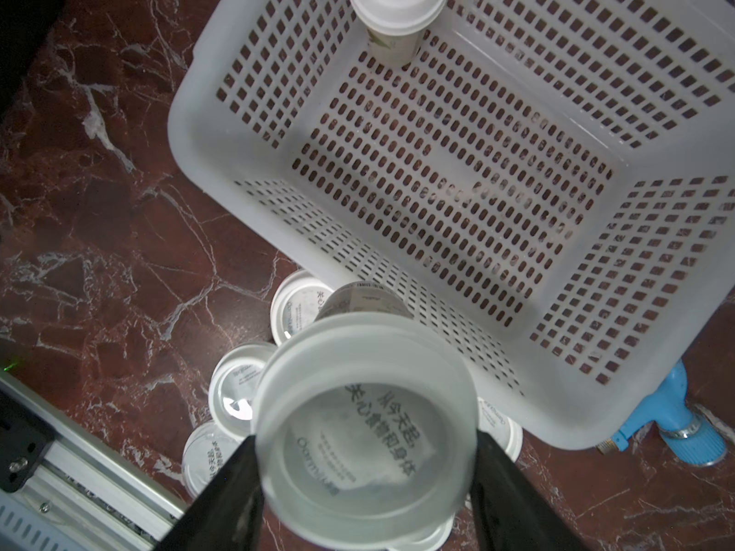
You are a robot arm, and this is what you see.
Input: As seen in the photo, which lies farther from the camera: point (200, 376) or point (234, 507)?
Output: My answer is point (200, 376).
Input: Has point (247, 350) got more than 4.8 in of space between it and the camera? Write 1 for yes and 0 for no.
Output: 1
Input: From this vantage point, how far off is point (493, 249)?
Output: Looks like 11.5 in.
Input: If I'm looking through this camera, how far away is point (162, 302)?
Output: Roughly 12.4 in from the viewpoint.
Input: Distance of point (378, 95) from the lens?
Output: About 11.3 in.
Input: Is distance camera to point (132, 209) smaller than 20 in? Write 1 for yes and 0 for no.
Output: 1
